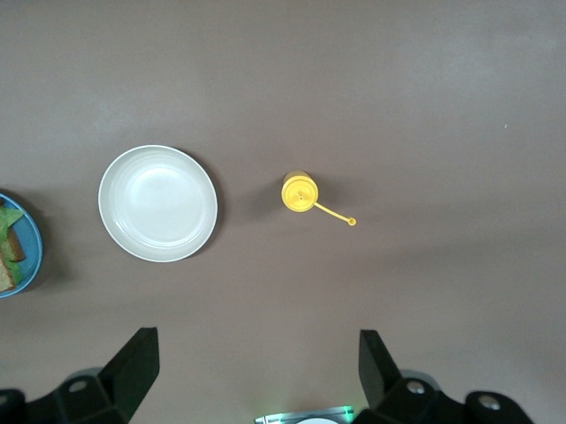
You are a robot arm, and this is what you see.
**fingertips to the yellow squeeze bottle seen at (299,193), full move in tool frame pls
A: right 3.2 centimeters, down 5.4 centimeters and forward 28.2 centimeters
B: left 3.2 centimeters, down 5.4 centimeters and forward 28.2 centimeters
C: left 3.2 centimeters, up 5.4 centimeters and forward 28.2 centimeters
D: right 3.2 centimeters, up 5.4 centimeters and forward 28.2 centimeters**
D: right 3.2 centimeters, up 5.4 centimeters and forward 28.2 centimeters

